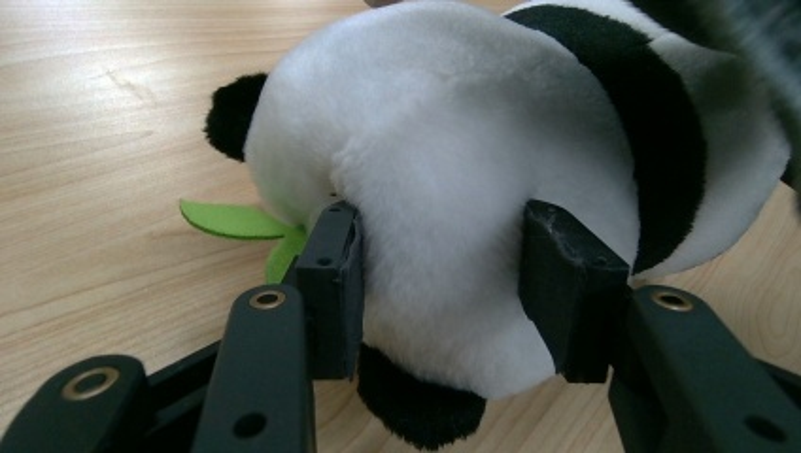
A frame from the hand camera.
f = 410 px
<question>From the gripper camera's point of view, where exactly is the green felt leaf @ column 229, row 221? Please answer with x, y, z in centimeters using the axes x right, y down, z forward.</question>
<answer>(-5.6, -0.2, 13.3)</answer>
<question>Where would the panda plush be in the camera's coordinate system (x right, y down, z forward)? Give x, y, z in centimeters.</question>
<answer>(1.0, -2.7, 9.6)</answer>
